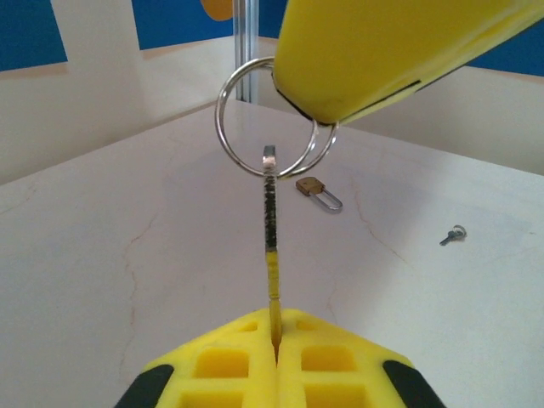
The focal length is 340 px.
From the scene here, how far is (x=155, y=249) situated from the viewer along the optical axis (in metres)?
0.34

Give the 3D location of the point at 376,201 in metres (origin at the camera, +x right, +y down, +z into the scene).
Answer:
(0.134, -0.003, 0.430)

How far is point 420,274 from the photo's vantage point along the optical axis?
32.2 cm

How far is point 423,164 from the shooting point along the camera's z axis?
0.52 meters

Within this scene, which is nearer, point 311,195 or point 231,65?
point 311,195

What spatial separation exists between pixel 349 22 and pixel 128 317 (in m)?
0.28

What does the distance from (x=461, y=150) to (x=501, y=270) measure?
1.155 feet

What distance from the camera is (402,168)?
508 mm

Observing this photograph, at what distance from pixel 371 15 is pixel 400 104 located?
2.162 ft

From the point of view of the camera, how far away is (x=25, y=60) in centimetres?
43.2

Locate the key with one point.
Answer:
(271,223)

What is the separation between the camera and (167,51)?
24.09 inches

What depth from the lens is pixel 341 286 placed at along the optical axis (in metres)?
0.31

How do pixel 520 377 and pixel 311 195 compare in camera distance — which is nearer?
pixel 520 377

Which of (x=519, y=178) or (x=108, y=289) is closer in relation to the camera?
(x=108, y=289)

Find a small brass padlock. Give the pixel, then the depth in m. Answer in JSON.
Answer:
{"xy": [316, 189], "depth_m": 0.436}

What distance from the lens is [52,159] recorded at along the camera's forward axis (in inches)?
19.55

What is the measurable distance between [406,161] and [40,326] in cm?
50.5

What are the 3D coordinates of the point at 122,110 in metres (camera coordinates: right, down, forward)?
(-0.257, -0.160, 0.571)
